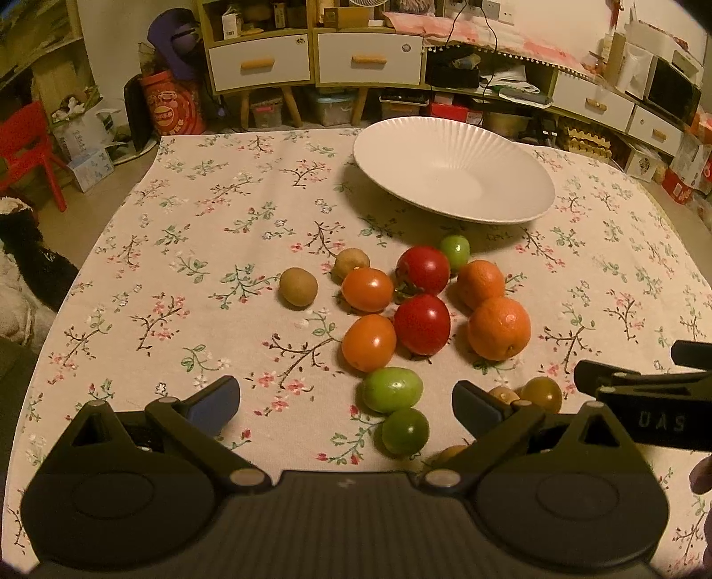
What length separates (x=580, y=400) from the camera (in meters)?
0.184

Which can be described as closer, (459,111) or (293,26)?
(293,26)

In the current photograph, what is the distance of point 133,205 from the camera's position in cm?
32.7

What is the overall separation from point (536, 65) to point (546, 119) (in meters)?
0.239

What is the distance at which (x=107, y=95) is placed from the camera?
1.078m

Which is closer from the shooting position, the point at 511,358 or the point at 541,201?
the point at 511,358

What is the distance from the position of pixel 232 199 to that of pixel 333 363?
0.682 feet

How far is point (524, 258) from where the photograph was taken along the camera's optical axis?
0.861 ft

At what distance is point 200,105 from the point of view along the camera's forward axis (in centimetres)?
112.5

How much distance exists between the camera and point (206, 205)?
312 mm

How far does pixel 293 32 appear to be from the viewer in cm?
83.4

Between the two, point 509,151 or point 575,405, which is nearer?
point 575,405

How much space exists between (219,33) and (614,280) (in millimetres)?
1340

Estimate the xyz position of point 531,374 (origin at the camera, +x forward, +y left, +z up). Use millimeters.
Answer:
(201, -128, -48)

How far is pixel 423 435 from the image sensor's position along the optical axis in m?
0.163

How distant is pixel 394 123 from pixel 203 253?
0.835ft

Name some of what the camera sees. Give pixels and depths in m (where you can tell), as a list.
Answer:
- red chair (26, 147)
- white ribbed plate (453, 176): 0.333 m

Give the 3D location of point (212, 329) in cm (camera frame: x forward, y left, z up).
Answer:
(22.6, 9.7, -1.8)
